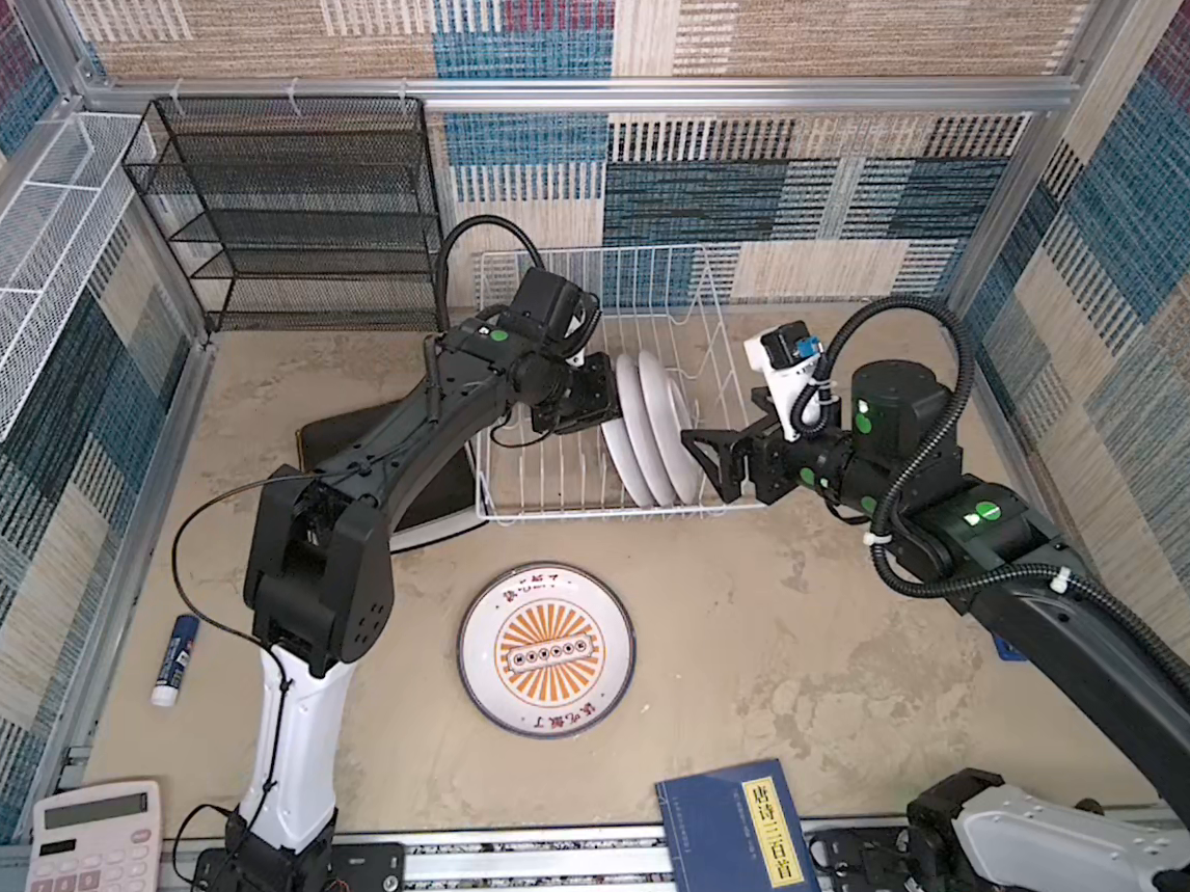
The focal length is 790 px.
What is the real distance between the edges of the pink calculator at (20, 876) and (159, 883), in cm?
13.1
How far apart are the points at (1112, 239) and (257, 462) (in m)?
1.091
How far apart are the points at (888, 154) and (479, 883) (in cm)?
100.1
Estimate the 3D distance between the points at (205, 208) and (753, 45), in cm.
74.3
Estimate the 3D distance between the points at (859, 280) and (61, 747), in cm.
123.3
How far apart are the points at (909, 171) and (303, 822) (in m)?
1.055
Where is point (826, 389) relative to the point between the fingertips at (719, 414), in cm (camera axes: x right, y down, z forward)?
6.0, -2.4, -12.1
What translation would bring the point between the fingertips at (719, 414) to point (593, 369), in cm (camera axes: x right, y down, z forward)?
-11.6, -4.6, 7.5
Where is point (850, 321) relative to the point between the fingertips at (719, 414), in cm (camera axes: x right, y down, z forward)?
7.0, -7.7, -14.5
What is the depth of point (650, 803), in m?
0.798
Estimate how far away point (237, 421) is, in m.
1.112
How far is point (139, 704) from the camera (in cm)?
86.2
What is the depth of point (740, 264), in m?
1.211
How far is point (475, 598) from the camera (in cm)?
91.4
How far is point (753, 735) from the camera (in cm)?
84.0
